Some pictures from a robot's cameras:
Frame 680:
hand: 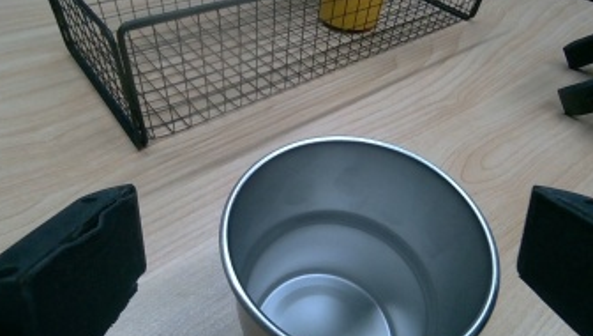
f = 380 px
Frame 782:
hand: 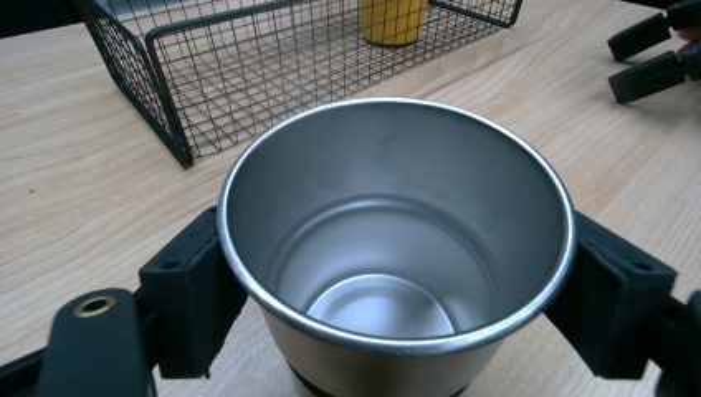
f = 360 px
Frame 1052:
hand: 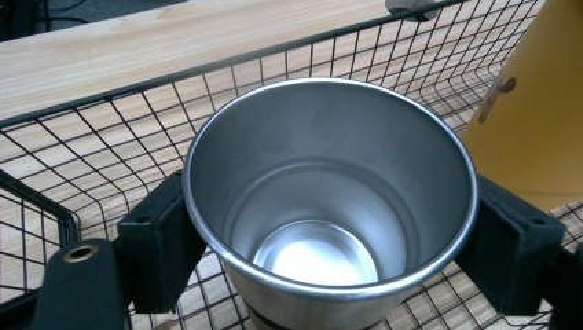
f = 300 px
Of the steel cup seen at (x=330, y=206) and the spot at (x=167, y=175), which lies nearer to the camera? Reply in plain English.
Between the steel cup seen at (x=330, y=206) and the spot at (x=167, y=175), the one that comes first in depth is the steel cup seen at (x=330, y=206).
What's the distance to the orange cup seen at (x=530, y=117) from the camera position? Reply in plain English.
The orange cup seen at (x=530, y=117) lies at roughly 119 mm from the camera.
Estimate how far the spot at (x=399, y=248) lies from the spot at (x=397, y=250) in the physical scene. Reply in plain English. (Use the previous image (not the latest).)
A string stretched from the spot at (x=397, y=250) to the spot at (x=399, y=248) would measure 1 mm.
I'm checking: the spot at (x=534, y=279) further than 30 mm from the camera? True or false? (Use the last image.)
True.
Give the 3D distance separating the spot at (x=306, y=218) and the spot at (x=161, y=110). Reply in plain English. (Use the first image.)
Going straight from the spot at (x=306, y=218) to the spot at (x=161, y=110) covers 159 mm.
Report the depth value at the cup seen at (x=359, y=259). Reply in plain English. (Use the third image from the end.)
The cup seen at (x=359, y=259) lies at roughly 171 mm from the camera.
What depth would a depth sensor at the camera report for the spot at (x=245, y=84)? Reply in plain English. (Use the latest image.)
By my estimate, the spot at (x=245, y=84) is 222 mm from the camera.
